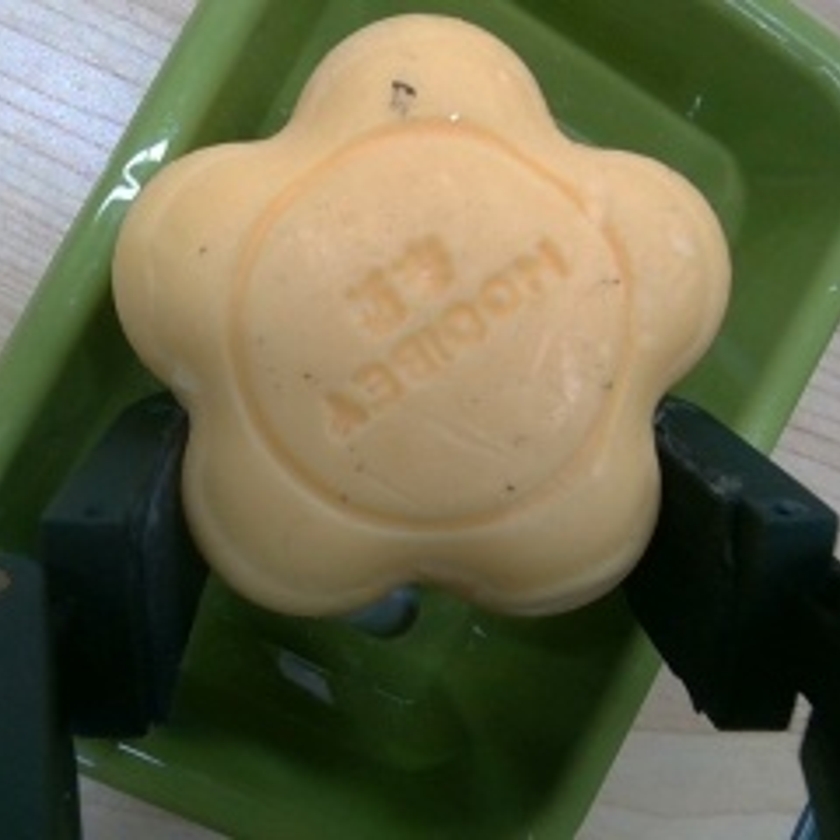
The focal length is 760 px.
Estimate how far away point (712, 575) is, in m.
0.075
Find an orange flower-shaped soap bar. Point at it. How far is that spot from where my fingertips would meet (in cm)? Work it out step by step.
Where the fingertips would meet: pixel (423, 463), depth: about 11.2 cm
Orange flower-shaped soap bar: pixel (421, 285), depth: about 7.0 cm
Forward = object depth - fingertip depth = 7.0 - 11.2 = -4.2 cm
Right of the fingertips: about -0.3 cm
Down from the fingertips: about -1.9 cm
Total distance = sqrt(forward^2 + right^2 + down^2) = sqrt((-4.2)^2 + (-0.3)^2 + (-1.9)^2) = 4.6 cm
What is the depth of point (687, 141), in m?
0.126
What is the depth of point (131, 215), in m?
0.076
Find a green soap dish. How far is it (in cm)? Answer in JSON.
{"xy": [442, 729], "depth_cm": 12.3}
